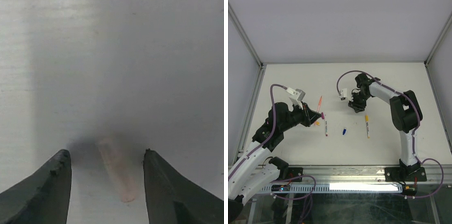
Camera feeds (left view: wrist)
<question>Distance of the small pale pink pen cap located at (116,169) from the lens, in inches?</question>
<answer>6.0 in</answer>
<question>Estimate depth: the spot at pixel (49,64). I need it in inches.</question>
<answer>5.4 in</answer>
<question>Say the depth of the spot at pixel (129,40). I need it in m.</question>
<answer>0.132 m</answer>
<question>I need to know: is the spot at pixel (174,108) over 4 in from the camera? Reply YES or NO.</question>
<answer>YES</answer>
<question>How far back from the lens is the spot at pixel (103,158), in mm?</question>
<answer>152 mm</answer>
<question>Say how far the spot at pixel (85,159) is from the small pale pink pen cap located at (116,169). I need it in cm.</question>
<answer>1.6 cm</answer>
